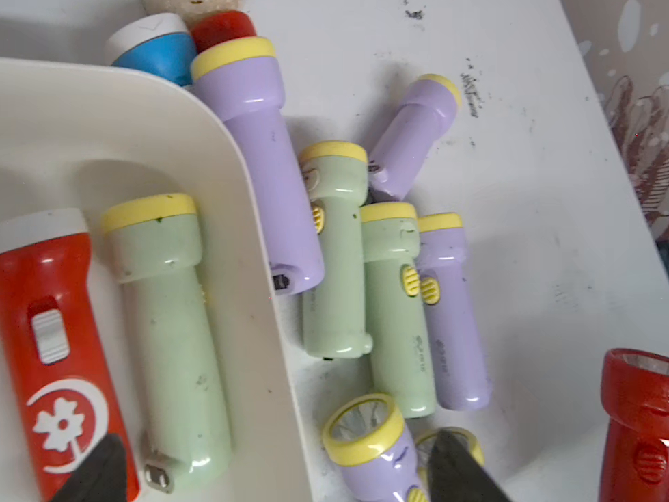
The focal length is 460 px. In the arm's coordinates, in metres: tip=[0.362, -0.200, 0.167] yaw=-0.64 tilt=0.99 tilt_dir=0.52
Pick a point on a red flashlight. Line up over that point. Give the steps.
Red flashlight: pixel (653, 391)
Where the gripper would land: (107, 424)
Offset right in the picture ≈ 0.248 m
Offset up in the picture ≈ 0.013 m
Picture right, in the arm's axes = (cos(yaw), sin(yaw)) = (cos(-0.64), sin(-0.64)) = (0.802, -0.597)
Picture up, in the arm's axes = (-sin(yaw), cos(yaw)) = (0.597, 0.802)
Move = offset right × picture right + offset up × picture up = 0.248 × (0.802, -0.597) + 0.013 × (0.597, 0.802) = (0.207, -0.138) m
Target = tip + move = (0.362, -0.200) + (0.207, -0.138) = (0.569, -0.338) m
Distance to move = √(0.207² + (-0.138)²) = 0.249 m
Already lined up (within 0.02 m)? 0.249 ≥ 0.02, so no
